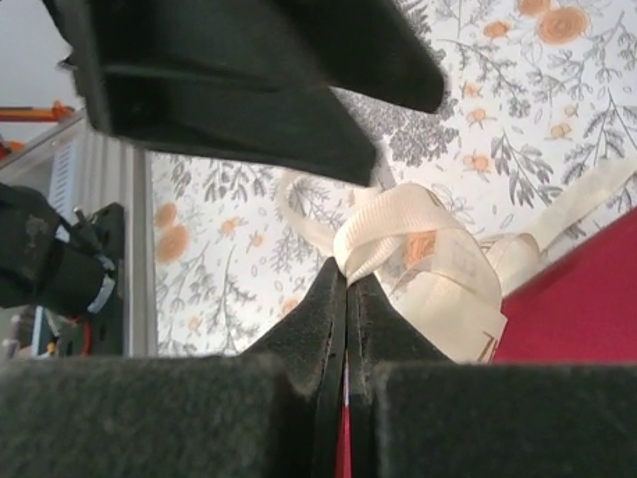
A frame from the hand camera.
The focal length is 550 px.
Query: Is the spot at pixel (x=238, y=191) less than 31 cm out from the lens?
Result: nope
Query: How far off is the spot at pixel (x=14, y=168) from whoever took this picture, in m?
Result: 0.776 m
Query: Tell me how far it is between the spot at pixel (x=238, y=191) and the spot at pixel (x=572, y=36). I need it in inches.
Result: 12.8 in
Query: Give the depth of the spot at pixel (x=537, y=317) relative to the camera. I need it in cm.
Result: 29.3 cm
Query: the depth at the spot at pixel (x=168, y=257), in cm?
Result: 53.9 cm
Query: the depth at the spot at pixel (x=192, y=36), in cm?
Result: 14.6 cm
